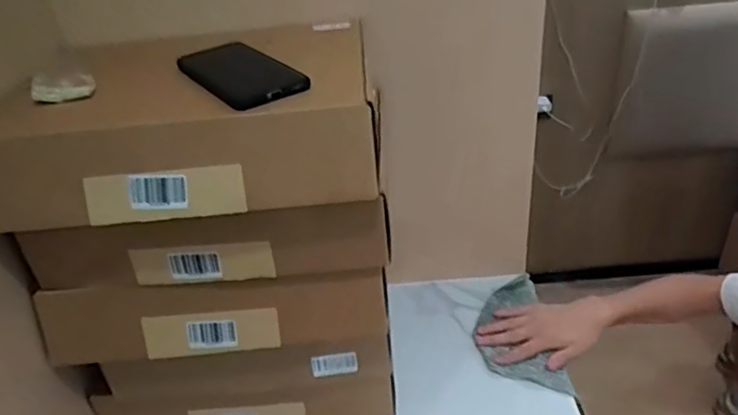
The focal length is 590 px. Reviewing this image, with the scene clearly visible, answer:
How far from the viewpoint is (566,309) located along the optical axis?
0.82 m

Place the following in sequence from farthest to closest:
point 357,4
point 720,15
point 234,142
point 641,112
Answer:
1. point 641,112
2. point 720,15
3. point 357,4
4. point 234,142

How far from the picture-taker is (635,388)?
167.0cm

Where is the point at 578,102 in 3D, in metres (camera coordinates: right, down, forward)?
(0.626, -0.315, 1.756)

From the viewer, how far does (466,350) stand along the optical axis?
0.80m

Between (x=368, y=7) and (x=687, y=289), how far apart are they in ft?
1.98

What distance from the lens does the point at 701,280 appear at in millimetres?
859

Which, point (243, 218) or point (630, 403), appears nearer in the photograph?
point (243, 218)

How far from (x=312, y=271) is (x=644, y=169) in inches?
61.88

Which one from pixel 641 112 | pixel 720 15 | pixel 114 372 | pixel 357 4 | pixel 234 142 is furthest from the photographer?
pixel 641 112

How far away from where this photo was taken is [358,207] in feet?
1.75

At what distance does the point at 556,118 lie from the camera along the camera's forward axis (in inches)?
70.03

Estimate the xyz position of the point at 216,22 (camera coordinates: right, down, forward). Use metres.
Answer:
(-0.192, -0.232, 0.737)

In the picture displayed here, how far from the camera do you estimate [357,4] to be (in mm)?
753

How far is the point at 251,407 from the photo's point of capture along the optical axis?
27.52 inches

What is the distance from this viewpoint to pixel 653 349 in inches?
67.05

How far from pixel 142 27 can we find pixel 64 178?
7.59 inches

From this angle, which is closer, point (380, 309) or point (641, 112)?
point (380, 309)

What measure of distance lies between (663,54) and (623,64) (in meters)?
0.10

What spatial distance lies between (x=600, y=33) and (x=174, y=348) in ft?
4.94

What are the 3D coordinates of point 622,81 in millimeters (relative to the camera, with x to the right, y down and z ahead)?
(743, -367, 1716)

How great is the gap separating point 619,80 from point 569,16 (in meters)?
0.25

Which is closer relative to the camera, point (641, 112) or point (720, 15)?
point (720, 15)
